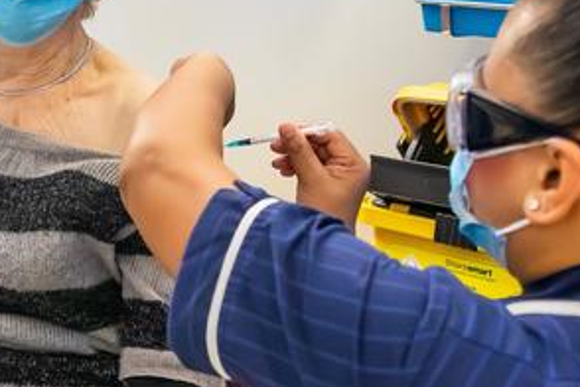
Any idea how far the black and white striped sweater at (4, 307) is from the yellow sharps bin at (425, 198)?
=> 0.57 m.
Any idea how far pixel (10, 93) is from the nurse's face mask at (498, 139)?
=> 0.69 m.
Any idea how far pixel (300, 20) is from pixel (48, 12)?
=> 0.82 m.
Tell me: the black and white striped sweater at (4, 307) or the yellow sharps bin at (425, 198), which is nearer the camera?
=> The black and white striped sweater.
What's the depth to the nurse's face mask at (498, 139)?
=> 1.10 m.
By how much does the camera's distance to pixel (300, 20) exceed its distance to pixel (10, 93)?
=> 0.74 m.
